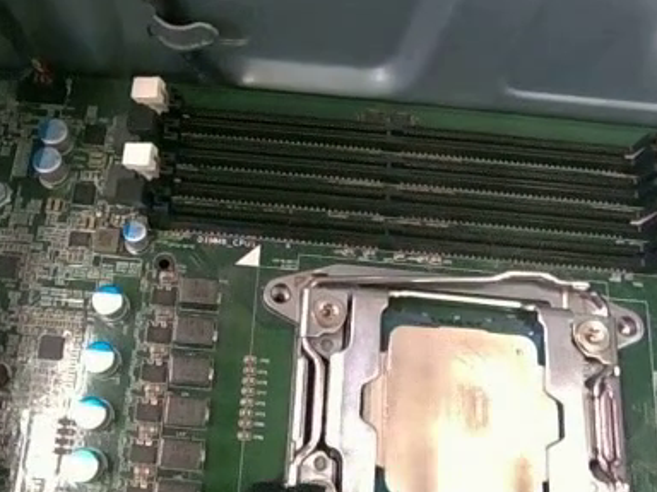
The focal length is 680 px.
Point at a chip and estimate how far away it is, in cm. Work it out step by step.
Pixel: (180, 455)
Opposite edges: (159, 454), (204, 454)
Apparent size = 204 − 159 = 45 px
Actual size ≈ 1.1 cm
Distance = focal length × actual size / apparent size = 680 × 1.1 / 45 = 16.6 cm
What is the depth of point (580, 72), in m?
0.185
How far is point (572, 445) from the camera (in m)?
0.166
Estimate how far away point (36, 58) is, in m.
0.186
